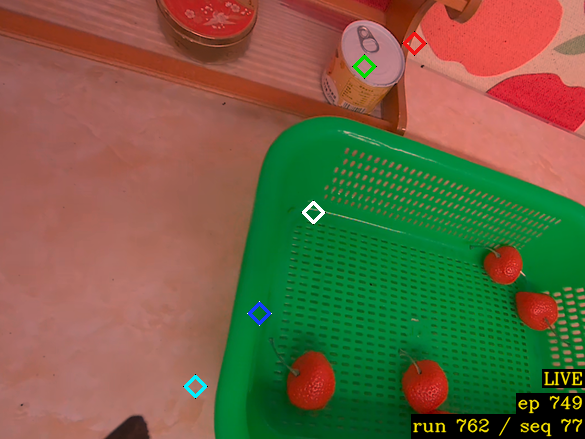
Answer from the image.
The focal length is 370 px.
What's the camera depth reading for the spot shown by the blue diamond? It's roughly 0.235 meters from the lens.
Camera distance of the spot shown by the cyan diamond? 0.296 meters or so.
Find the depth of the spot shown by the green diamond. It's roughly 0.379 meters from the lens.
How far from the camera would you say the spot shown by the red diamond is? The camera is 0.513 meters from the spot shown by the red diamond.
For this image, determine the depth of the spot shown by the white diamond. 0.368 meters or so.
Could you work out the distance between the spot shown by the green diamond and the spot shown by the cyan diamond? About 0.317 meters apart.
